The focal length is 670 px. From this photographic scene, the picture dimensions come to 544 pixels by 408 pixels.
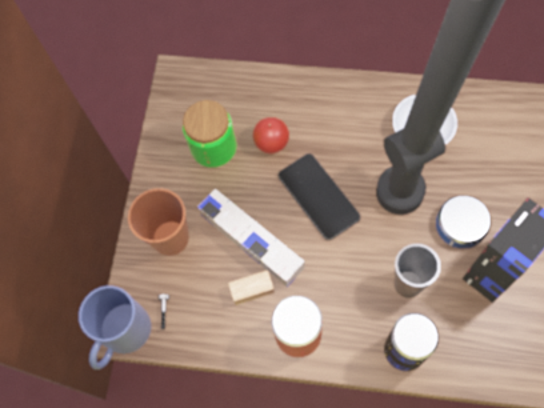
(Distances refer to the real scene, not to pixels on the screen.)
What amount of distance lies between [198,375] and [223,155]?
3.180 ft

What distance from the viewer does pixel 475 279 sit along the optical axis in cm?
105.0

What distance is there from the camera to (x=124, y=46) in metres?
2.36

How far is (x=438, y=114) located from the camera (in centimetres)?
83.2

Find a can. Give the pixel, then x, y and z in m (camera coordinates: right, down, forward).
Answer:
(463, 222), at (0.310, 0.029, 1.089)

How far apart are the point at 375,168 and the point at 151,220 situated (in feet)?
1.29

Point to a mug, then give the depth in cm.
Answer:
[111, 320], 109.4 cm

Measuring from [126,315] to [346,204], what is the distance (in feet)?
1.34

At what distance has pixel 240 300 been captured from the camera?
1.08m

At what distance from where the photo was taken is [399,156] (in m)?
0.96

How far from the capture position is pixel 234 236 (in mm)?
1099

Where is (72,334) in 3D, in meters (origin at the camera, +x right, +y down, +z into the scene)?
(-0.479, 0.313, 1.620)

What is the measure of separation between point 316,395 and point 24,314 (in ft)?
2.87

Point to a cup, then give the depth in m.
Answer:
[415, 270], 1.081 m

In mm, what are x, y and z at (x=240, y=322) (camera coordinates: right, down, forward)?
(-50, 190, 1085)

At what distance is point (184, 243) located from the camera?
1.11 m

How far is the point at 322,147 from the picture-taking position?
1193 mm

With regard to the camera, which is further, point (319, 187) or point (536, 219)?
point (319, 187)
